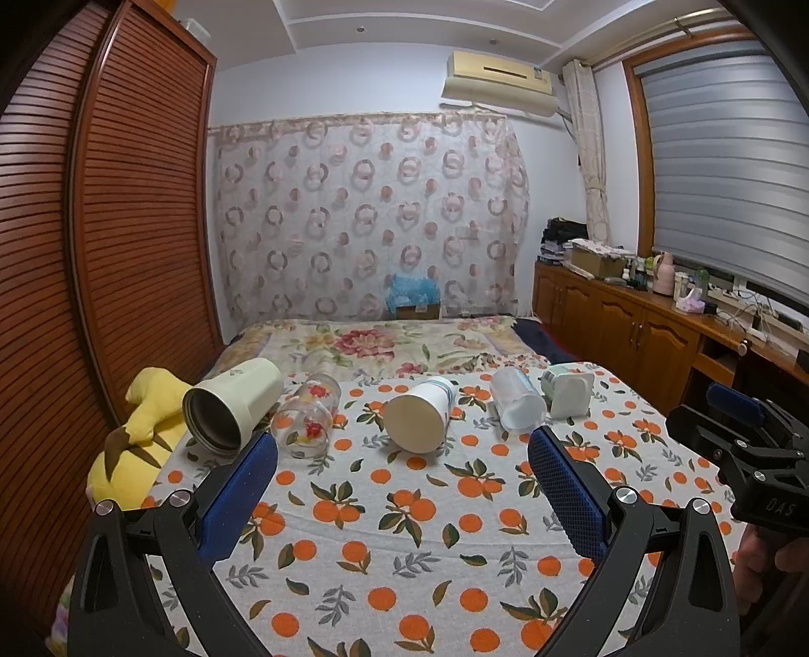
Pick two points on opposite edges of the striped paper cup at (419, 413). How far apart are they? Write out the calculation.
Physical span ≈ 7.0 cm
Edges: (385, 404), (449, 421)
Span in pixels = √((449 - 385)² + (421 - 404)²) = 66 px
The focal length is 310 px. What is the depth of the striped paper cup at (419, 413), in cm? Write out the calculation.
Distance = focal length · physical span / span in pixels = 310 · 7.0 / 66 = 32.9 cm
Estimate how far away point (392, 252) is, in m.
2.15
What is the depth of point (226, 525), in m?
0.07
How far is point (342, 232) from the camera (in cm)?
205.0
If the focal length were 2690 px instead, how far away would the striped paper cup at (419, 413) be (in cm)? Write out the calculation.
Distance = focal length · physical span / span in pixels = 2690 · 7.0 / 66 = 285.3 cm
